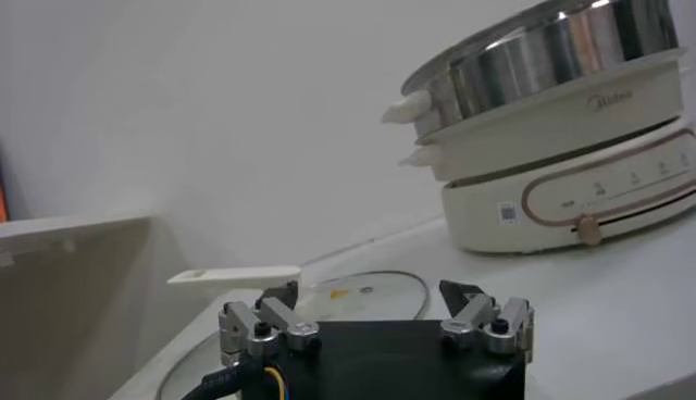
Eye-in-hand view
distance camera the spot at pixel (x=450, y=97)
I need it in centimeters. approximately 36.4cm
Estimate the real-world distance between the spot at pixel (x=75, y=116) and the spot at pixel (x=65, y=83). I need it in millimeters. approximately 67mm
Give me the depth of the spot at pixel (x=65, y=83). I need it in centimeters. approximately 69.5cm
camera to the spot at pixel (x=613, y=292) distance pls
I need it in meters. approximately 0.246m
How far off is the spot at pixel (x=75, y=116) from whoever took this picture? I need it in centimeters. approximately 70.0cm
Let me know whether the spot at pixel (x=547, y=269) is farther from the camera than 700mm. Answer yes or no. no
